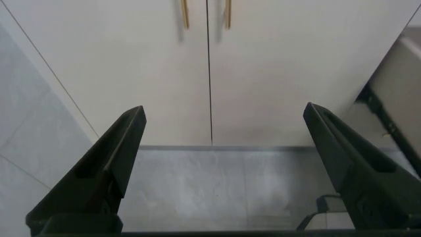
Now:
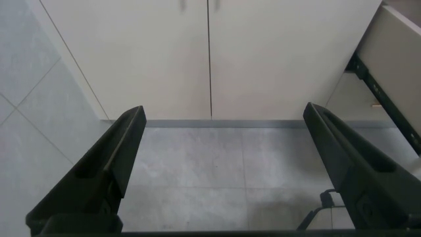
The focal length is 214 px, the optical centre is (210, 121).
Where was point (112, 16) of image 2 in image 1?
[104, 48]
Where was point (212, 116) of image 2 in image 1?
[212, 141]
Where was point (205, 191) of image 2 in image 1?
[205, 223]
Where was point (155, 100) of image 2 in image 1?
[152, 127]
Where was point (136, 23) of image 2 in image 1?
[130, 55]
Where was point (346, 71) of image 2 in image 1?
[357, 100]
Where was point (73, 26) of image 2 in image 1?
[62, 58]
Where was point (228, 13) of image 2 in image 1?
[230, 45]
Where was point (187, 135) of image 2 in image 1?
[187, 159]
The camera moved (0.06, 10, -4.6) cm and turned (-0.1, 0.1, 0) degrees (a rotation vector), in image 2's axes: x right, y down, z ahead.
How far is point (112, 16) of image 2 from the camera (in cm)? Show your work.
In image 1: (104, 48)
Lens distortion: small
Corrected for the turn = (104, 48) rotated by (0.1, -0.1, 0) degrees = (103, 48)
Parallax in y = 48 - 16 = 32 px
Pixels from centre = 48 - 121 = -73 px
Depth = (focal length × move down - pixels from centre × move ahead) / parallax = (214 × 10 - (-73) × (-4.6)) / 32 = (2140 - 335.8) / 32 = 1804.2 / 32 = 56.4 cm
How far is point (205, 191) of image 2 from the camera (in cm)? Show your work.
In image 1: (205, 223)
Lens distortion: small
Corrected for the turn = (205, 223) rotated by (0.1, -0.1, 0) degrees = (205, 223)
Parallax in y = 223 - 191 = 32 px
Pixels from centre = 223 - 121 = 102 px
Depth = (focal length × move down - pixels from centre × move ahead) / parallax = (214 × 10 - 102 × (-4.6)) / 32 = (2140 - (-469.2)) / 32 = 2609.2 / 32 = 81.5 cm
